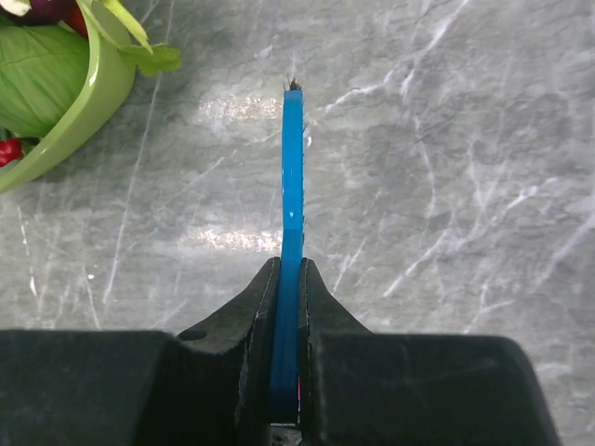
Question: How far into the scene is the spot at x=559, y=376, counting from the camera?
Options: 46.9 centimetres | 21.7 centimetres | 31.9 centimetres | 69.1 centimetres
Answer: 31.9 centimetres

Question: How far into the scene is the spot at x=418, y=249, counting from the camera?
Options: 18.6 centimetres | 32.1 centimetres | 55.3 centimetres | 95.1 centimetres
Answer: 32.1 centimetres

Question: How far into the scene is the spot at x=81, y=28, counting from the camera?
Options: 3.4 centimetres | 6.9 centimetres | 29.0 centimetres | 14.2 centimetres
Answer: 29.0 centimetres

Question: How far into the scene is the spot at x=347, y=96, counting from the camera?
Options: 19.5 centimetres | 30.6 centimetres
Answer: 30.6 centimetres

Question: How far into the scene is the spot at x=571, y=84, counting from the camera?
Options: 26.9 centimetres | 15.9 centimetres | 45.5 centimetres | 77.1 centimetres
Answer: 26.9 centimetres

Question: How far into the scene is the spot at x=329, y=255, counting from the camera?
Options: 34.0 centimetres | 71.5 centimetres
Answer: 34.0 centimetres

